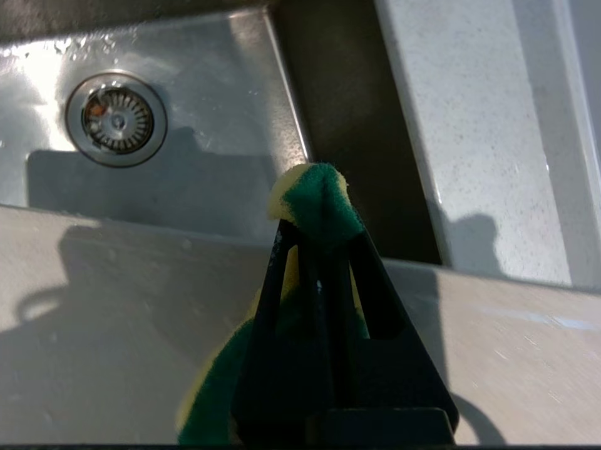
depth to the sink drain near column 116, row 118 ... 52.0 cm
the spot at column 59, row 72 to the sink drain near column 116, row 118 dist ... 9.0 cm
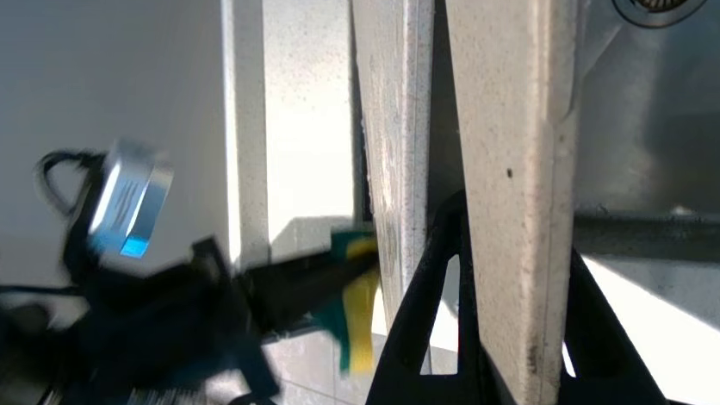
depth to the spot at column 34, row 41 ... 62.8 cm
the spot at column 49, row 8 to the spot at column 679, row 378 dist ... 69.9 cm
